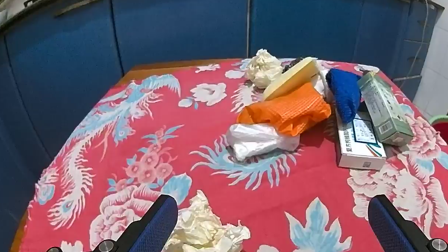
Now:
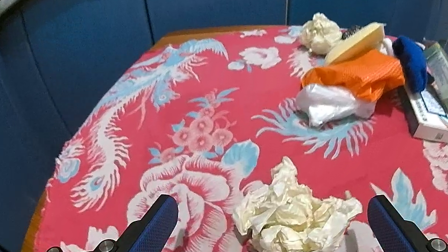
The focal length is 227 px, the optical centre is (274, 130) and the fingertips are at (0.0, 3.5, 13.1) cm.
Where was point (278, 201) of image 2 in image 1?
[185, 225]
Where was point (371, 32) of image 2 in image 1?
[303, 66]
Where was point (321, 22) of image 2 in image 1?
[263, 58]
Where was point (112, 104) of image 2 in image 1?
[81, 137]
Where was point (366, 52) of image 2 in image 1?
[300, 86]
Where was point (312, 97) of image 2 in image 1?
[236, 135]
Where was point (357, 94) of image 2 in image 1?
[279, 131]
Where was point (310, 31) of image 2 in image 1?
[253, 66]
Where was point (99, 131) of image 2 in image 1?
[70, 161]
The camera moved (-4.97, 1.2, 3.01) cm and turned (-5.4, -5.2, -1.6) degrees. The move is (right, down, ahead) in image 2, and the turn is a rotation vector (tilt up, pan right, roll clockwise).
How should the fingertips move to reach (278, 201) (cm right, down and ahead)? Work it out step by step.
In image 1: (185, 225)
Lens distortion: too large to triangulate
Estimated depth ≈ 11.1 cm
Right of the camera = (x − centre x) × depth ÷ focal length = (278 − 274) × 11.1 ÷ 227 = 0.2 cm
Down from the camera = (y − centre y) × depth ÷ focal length = (201 − 130) × 11.1 ÷ 227 = 3.5 cm
From the fingertips = (right, down, depth) − fingertips = (0.2, 3.5, 11.1) − (0.0, 3.5, 13.1) = (0.2, 0.0, -2.0) cm
Would the fingertips close on that exact spot? yes
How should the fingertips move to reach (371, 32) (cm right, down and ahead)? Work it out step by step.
In image 1: (303, 66)
Lens distortion: too large to triangulate
Estimated depth ≈ 23.0 cm
Right of the camera ≈ 11.2 cm
Down from the camera ≈ -11.4 cm
From the fingertips = (right, down, depth) − fingertips = (11.2, -11.4, 23.0) − (0.0, 3.5, 13.1) = (11.2, -14.9, 9.9) cm
Would the fingertips close on that exact spot? no
